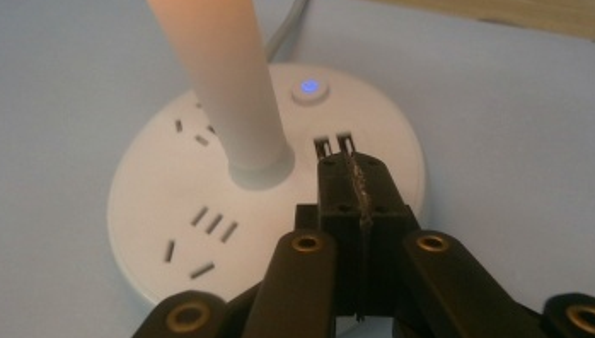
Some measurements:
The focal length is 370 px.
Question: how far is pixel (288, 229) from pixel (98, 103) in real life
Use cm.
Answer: 15.7

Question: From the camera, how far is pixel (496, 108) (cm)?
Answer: 17.4

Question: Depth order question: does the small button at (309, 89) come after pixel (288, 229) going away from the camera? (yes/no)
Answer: yes

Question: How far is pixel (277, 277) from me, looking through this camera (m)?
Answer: 0.063

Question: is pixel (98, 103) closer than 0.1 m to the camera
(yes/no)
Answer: no

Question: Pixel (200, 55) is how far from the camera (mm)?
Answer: 85

